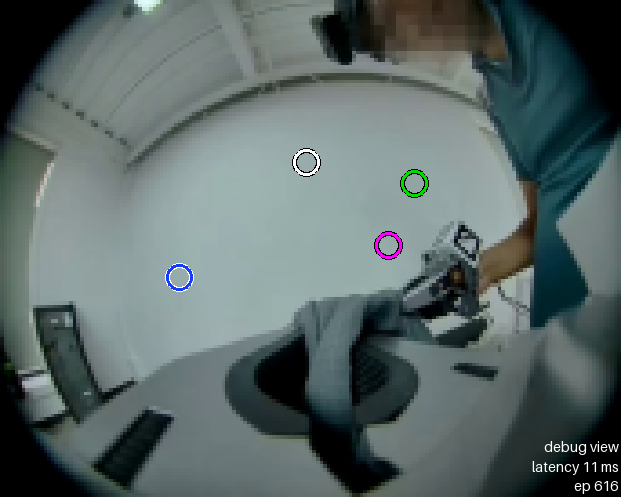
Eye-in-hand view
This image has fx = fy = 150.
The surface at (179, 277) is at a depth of 76.7 centimeters.
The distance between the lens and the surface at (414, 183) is 71.6 centimeters.
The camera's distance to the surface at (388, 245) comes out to 69.9 centimeters.
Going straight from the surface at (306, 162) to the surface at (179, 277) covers 108.8 centimeters.
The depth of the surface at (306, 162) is 78.0 centimeters.
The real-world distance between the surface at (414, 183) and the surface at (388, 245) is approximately 42.3 centimeters.
